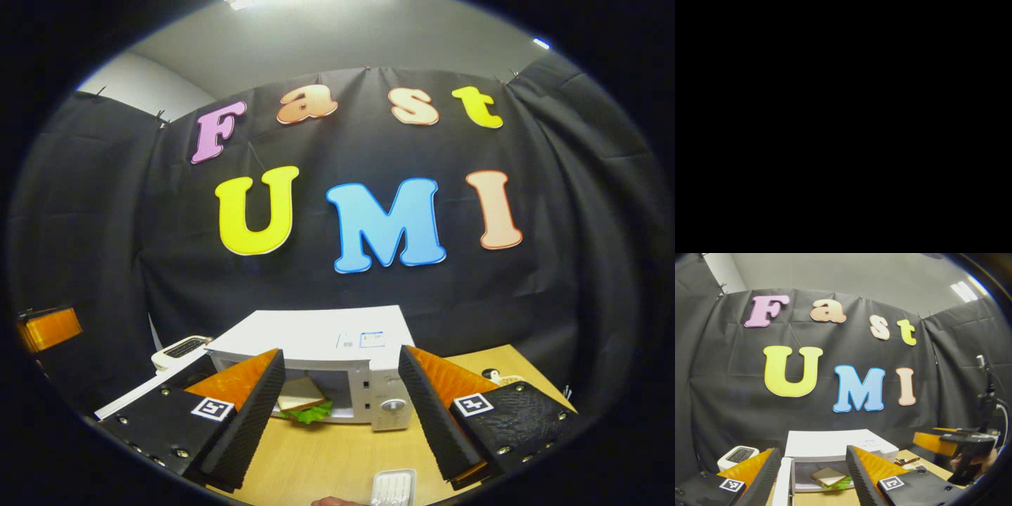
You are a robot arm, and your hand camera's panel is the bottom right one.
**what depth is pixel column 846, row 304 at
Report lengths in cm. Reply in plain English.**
Pixel column 846, row 304 appears at a camera distance of 100.6 centimeters.

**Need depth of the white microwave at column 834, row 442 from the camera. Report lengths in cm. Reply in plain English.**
The white microwave at column 834, row 442 is at a depth of 51.3 centimeters.

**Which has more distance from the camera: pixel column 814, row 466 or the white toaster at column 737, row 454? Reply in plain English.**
In terms of distance to the camera, between the white toaster at column 737, row 454 and pixel column 814, row 466 the larger belongs to pixel column 814, row 466.

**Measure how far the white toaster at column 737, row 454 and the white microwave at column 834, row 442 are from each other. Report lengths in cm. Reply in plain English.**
The real-world distance between the white toaster at column 737, row 454 and the white microwave at column 834, row 442 is approximately 42.5 centimeters.

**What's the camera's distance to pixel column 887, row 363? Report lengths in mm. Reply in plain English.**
Pixel column 887, row 363 appears at a camera distance of 1019 millimeters.

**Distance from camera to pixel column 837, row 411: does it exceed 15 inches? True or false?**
true

